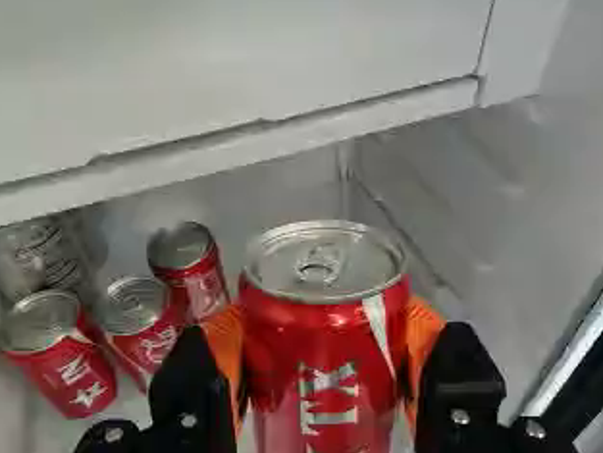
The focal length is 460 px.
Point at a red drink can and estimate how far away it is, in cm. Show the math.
Position in the image: (143, 322)
Edges: (114, 362), (160, 282)
Size in the image = sqrt((160 - 114)**2 + (362 - 282)**2) = 92 px
Real size ~ 6.6 cm
Depth = focal length * real size / size in the image = 460 * 6.6 / 92 = 33.0 cm
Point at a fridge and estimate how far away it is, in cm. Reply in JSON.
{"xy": [469, 14], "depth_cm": 23.3}
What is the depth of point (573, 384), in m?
0.350
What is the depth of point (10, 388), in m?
0.347
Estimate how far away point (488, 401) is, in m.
0.135
